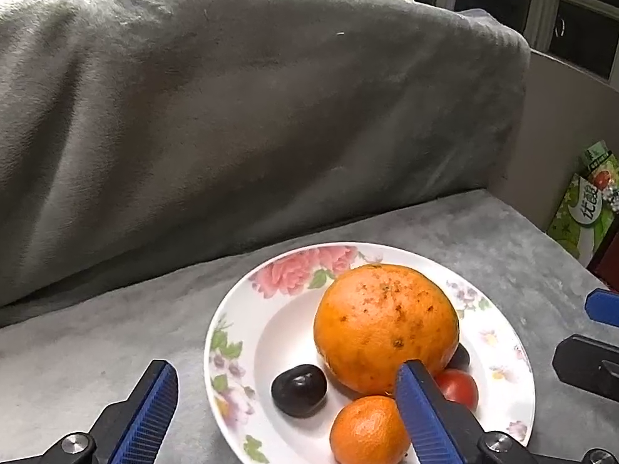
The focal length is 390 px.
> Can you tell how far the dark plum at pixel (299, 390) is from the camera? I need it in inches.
Around 7.0in.
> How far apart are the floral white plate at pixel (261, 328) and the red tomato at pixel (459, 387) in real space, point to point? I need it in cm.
About 11.0cm, straight-line.
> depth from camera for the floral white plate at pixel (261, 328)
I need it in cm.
Looks like 21.0cm.
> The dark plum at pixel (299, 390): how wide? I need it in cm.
My estimate is 2.7cm.
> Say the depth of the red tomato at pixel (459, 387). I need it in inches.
6.7in.
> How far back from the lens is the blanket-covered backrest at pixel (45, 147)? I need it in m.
Roughly 0.166m.
